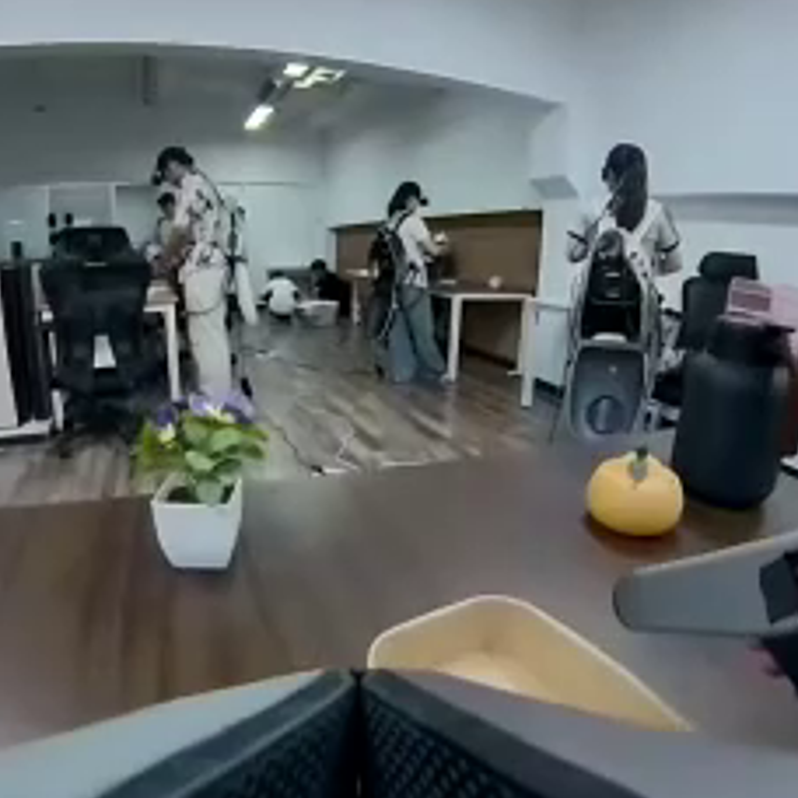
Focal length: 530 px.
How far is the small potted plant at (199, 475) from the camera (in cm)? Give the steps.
True size ≈ 14.5 cm
Opposite edges: (199, 400), (199, 568)
Apparent size = 568 - 400 = 168 px
Distance from the camera = focal length · true size / apparent size = 530 · 14.5 / 168 = 45.7 cm
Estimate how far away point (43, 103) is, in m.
4.00
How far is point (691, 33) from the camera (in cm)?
227.7
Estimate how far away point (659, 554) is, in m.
0.46
